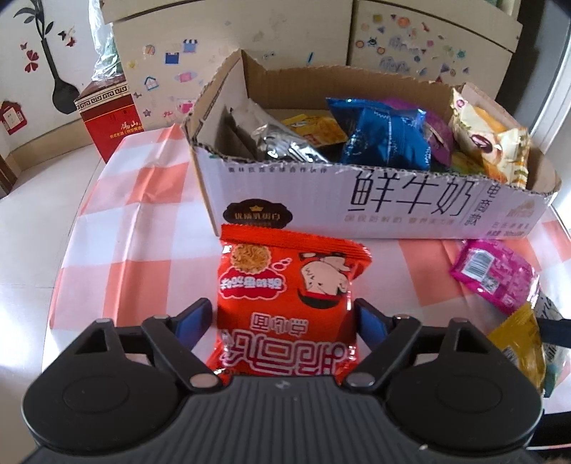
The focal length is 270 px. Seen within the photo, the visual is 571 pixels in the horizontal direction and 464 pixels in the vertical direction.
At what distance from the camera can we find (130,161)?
25.0cm

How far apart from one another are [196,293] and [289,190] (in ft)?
0.286

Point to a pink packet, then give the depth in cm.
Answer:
(495, 274), 14.9 cm

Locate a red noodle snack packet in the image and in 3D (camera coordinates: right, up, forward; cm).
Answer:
(285, 307), at (0.1, -3.3, 12.6)

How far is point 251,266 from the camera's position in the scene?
0.139 m

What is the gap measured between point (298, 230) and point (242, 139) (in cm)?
7.0

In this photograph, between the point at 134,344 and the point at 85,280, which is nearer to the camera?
the point at 134,344

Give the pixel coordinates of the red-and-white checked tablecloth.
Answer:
(142,231)

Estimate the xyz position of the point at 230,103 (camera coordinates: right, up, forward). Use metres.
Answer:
(-0.043, 0.112, 0.197)

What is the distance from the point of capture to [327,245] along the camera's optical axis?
146 millimetres

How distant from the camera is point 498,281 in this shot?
146 millimetres

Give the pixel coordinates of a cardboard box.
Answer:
[374,211]

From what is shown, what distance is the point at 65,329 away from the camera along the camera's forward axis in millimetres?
141

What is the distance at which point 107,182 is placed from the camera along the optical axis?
0.752ft

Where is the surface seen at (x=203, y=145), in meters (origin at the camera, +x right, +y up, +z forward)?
(-0.039, 0.047, 0.124)

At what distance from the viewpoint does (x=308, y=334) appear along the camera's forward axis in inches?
4.76

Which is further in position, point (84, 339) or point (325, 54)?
point (325, 54)

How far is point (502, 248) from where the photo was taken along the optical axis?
16.6 centimetres

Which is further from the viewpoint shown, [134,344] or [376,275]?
[376,275]

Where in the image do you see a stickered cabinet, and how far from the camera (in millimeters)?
[249,43], 228 millimeters

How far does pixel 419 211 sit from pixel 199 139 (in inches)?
5.41

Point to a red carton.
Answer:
(110, 117)

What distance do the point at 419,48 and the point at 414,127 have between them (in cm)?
18.2
